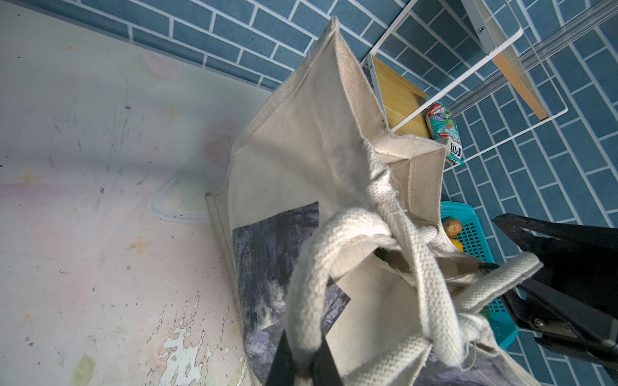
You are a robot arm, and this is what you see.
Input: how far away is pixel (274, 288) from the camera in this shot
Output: 17.1 centimeters.
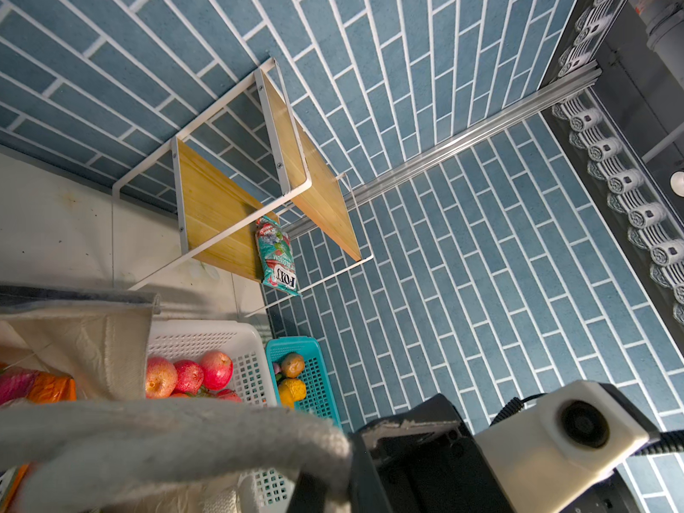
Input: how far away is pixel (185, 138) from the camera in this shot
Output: 50.0 centimeters.
